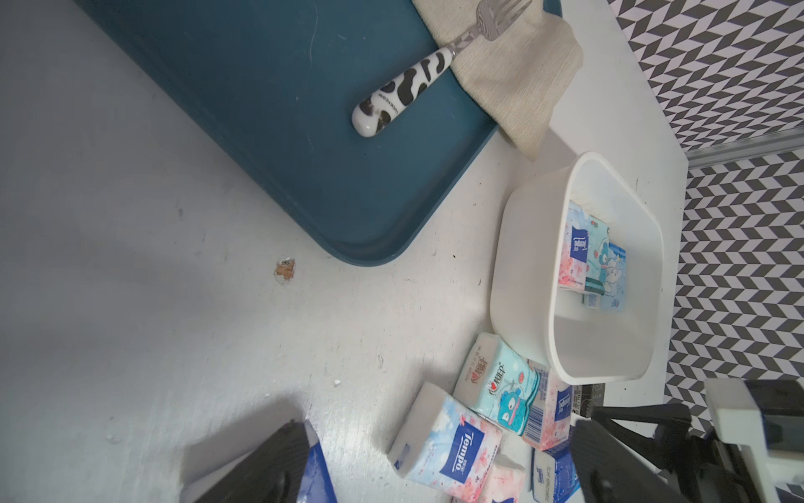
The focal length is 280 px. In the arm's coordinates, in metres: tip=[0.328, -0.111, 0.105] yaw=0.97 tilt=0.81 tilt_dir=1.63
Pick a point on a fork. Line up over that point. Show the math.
Fork: pixel (383, 105)
Going straight down, the gripper lands at: (326, 358)
Gap right in the image ≈ 0.024 m
Gap up in the image ≈ 0.133 m
Image right, in the arm's axes = (cos(yaw), sin(yaw)) = (cos(0.97), sin(0.97)) = (0.565, 0.825)
Image up, in the arm's axes = (-sin(yaw), cos(yaw)) = (-0.825, 0.565)
Move = gap right × image right + gap up × image up = 0.024 × (0.565, 0.825) + 0.133 × (-0.825, 0.565) = (-0.096, 0.095) m
Target = tip + move = (0.328, -0.111) + (-0.096, 0.095) = (0.232, -0.016) m
Distance to move = √((-0.096)² + 0.095²) = 0.135 m
Lined up before the move (within 0.02 m)? 0.135 ≥ 0.02, so no
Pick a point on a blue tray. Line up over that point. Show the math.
Blue tray: pixel (269, 68)
Going straight down, the gripper lands at: (326, 358)
Gap right in the image ≈ -0.030 m
Gap up in the image ≈ 0.138 m
Image right, in the arm's axes = (cos(yaw), sin(yaw)) = (cos(0.97), sin(0.97)) = (0.565, 0.825)
Image up, in the arm's axes = (-sin(yaw), cos(yaw)) = (-0.825, 0.565)
Move = gap right × image right + gap up × image up = -0.030 × (0.565, 0.825) + 0.138 × (-0.825, 0.565) = (-0.131, 0.053) m
Target = tip + move = (0.328, -0.111) + (-0.131, 0.053) = (0.197, -0.058) m
Distance to move = √((-0.131)² + 0.053²) = 0.141 m
Lined up before the move (within 0.02 m)? 0.141 ≥ 0.02, so no
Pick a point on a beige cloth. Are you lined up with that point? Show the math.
Beige cloth: pixel (515, 72)
Going straight down, the gripper lands at: (326, 358)
Gap right in the image ≈ 0.136 m
Gap up in the image ≈ 0.189 m
Image right, in the arm's axes = (cos(yaw), sin(yaw)) = (cos(0.97), sin(0.97)) = (0.565, 0.825)
Image up, in the arm's axes = (-sin(yaw), cos(yaw)) = (-0.825, 0.565)
Move = gap right × image right + gap up × image up = 0.136 × (0.565, 0.825) + 0.189 × (-0.825, 0.565) = (-0.079, 0.219) m
Target = tip + move = (0.328, -0.111) + (-0.079, 0.219) = (0.249, 0.108) m
Distance to move = √((-0.079)² + 0.219²) = 0.233 m
Lined up (within 0.02 m)? 0.233 ≥ 0.02, so no
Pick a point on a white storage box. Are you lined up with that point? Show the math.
White storage box: pixel (532, 327)
Going straight down, the gripper lands at: (326, 358)
Gap right in the image ≈ 0.131 m
Gap up in the image ≈ 0.006 m
Image right, in the arm's axes = (cos(yaw), sin(yaw)) = (cos(0.97), sin(0.97)) = (0.565, 0.825)
Image up, in the arm's axes = (-sin(yaw), cos(yaw)) = (-0.825, 0.565)
Move = gap right × image right + gap up × image up = 0.131 × (0.565, 0.825) + 0.006 × (-0.825, 0.565) = (0.069, 0.111) m
Target = tip + move = (0.328, -0.111) + (0.069, 0.111) = (0.397, 0.000) m
Distance to move = √(0.069² + 0.111²) = 0.131 m
Lined up (within 0.02 m)? 0.131 ≥ 0.02, so no
